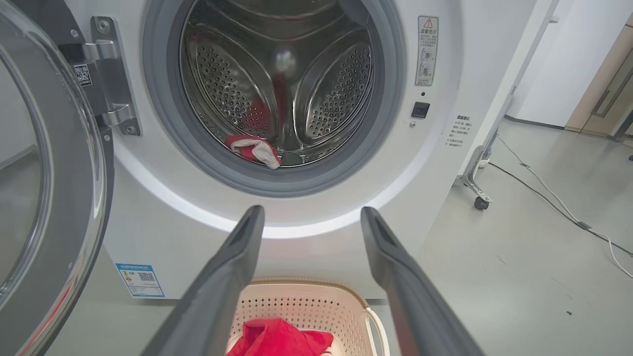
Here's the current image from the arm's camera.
1. Tell me the distance from the camera to the surface at (166, 16).
The camera is 24.2 cm from the surface at (166, 16).
2. Check if the surface at (183, 245) is closer to camera than the surface at (448, 22). (Y/N)
N
3. Does the surface at (580, 311) fall at a range of less than 40 cm from the camera? (Y/N)
N
4. i need the depth for the surface at (470, 69)
That's 28.1 cm.
5. Depth reading at the surface at (527, 82)?
About 223.9 cm.
6. Work out how far the surface at (344, 303) is from the camera's viewpoint.
Roughly 43.6 cm from the viewpoint.
7. Please estimate how far the surface at (448, 22) lies from the surface at (580, 311).
About 86.8 cm apart.
8. I'm wondering how far the surface at (527, 82) is from the surface at (183, 245).
Roughly 317.1 cm.
